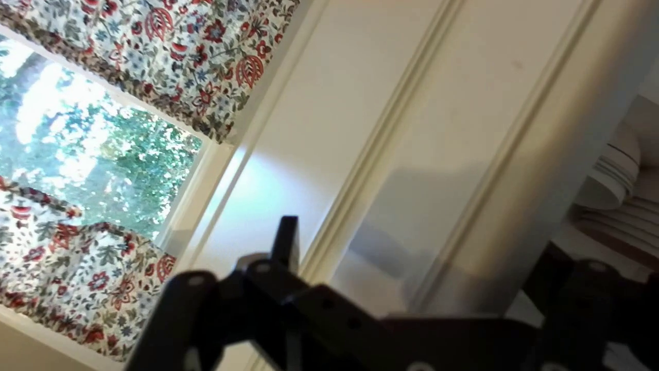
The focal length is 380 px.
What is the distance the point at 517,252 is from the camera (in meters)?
0.122

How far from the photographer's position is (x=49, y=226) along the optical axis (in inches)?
28.82

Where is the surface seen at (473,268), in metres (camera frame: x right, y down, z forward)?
(0.047, 0.027, 0.124)

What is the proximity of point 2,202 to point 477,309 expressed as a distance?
2.960ft

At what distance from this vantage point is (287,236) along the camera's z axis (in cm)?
13.5

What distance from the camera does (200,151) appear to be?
0.763 m

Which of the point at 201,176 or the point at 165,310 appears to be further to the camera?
the point at 201,176

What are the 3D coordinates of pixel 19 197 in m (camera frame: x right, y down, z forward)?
(-0.596, 0.022, 0.723)

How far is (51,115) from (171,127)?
23.6cm

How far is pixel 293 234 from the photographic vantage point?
5.41 inches

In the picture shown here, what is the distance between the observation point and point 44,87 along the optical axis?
0.752 meters

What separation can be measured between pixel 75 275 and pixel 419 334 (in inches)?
32.95

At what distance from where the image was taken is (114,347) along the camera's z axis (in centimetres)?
71.0

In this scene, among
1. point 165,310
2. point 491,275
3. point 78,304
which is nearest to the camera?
point 165,310

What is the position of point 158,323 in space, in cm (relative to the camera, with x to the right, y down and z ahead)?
(-4.1, 3.3, 9.0)

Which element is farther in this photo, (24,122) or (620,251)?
(24,122)

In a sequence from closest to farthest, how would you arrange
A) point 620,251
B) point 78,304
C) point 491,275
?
point 491,275 < point 620,251 < point 78,304

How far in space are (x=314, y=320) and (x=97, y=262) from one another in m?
0.802

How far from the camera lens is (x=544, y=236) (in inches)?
4.91

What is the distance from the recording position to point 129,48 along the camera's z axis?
2.330 feet

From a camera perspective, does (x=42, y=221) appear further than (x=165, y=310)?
Yes

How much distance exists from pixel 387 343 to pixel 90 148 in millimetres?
853
